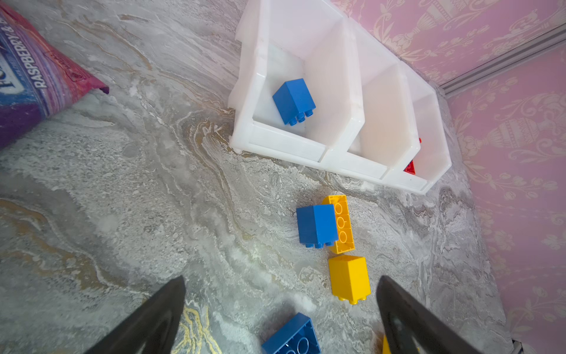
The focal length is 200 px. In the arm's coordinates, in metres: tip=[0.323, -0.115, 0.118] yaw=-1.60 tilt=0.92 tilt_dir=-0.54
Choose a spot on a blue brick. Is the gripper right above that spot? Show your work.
Blue brick: pixel (315, 216)
Going straight down, the gripper lands at: (217, 264)
Error right in the picture ≈ 0.092 m
Error up in the picture ≈ 0.042 m
Picture right, in the arm's axes = (cos(yaw), sin(yaw)) = (cos(-1.60), sin(-1.60)) = (-0.029, -1.000)
Picture up, in the arm's axes = (-sin(yaw), cos(yaw)) = (1.000, -0.029)
Move = error right · picture right + error up · picture up = 0.092 · (-0.029, -1.000) + 0.042 · (1.000, -0.029) = (0.039, -0.093) m
New position = tip + move = (0.323, -0.115) + (0.039, -0.093) = (0.362, -0.208) m
Length of the move = √(0.039² + (-0.093)²) = 0.101 m
Lined up (within 0.02 m)? 0.101 ≥ 0.02, so no
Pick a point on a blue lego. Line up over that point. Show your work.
Blue lego: pixel (291, 97)
Going straight down, the gripper lands at: (217, 264)
Error right in the picture ≈ 0.061 m
Error up in the picture ≈ 0.167 m
Picture right, in the arm's axes = (cos(yaw), sin(yaw)) = (cos(-1.60), sin(-1.60)) = (-0.029, -1.000)
Picture up, in the arm's axes = (-sin(yaw), cos(yaw)) = (1.000, -0.029)
Move = error right · picture right + error up · picture up = 0.061 · (-0.029, -1.000) + 0.167 · (1.000, -0.029) = (0.165, -0.066) m
New position = tip + move = (0.323, -0.115) + (0.165, -0.066) = (0.488, -0.181) m
Length of the move = √(0.165² + (-0.066)²) = 0.178 m
Lined up already (within 0.02 m)? 0.178 ≥ 0.02, so no
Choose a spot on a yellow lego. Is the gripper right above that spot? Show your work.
Yellow lego: pixel (348, 268)
Going straight down, the gripper lands at: (217, 264)
Error right in the picture ≈ 0.138 m
Error up in the picture ≈ -0.010 m
Picture right, in the arm's axes = (cos(yaw), sin(yaw)) = (cos(-1.60), sin(-1.60)) = (-0.029, -1.000)
Picture up, in the arm's axes = (-sin(yaw), cos(yaw)) = (1.000, -0.029)
Move = error right · picture right + error up · picture up = 0.138 · (-0.029, -1.000) + (-0.010) · (1.000, -0.029) = (-0.014, -0.138) m
New position = tip + move = (0.323, -0.115) + (-0.014, -0.138) = (0.309, -0.253) m
Length of the move = √((-0.014)² + (-0.138)²) = 0.139 m
Lined up (within 0.02 m)? 0.139 ≥ 0.02, so no
